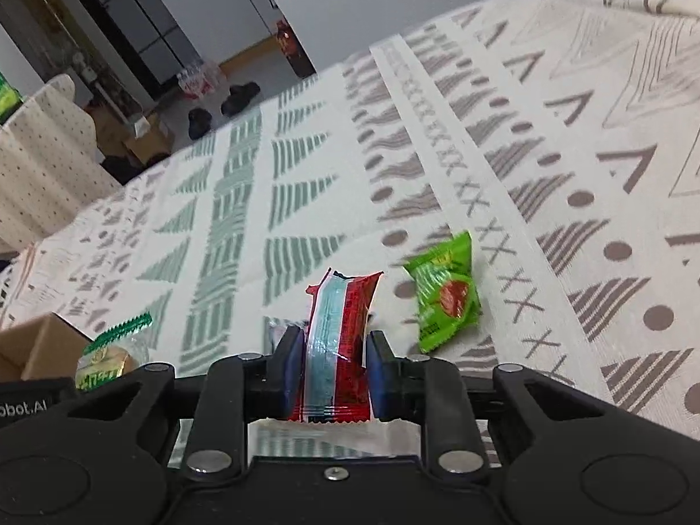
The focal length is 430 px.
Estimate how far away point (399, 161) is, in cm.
34.4
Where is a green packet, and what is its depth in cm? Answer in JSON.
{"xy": [446, 296], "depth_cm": 21.5}
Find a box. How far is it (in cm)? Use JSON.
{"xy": [41, 347], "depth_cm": 23.4}
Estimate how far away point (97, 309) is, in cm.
43.6
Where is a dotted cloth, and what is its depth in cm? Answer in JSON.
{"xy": [35, 173], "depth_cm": 81.2}
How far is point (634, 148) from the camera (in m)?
0.226
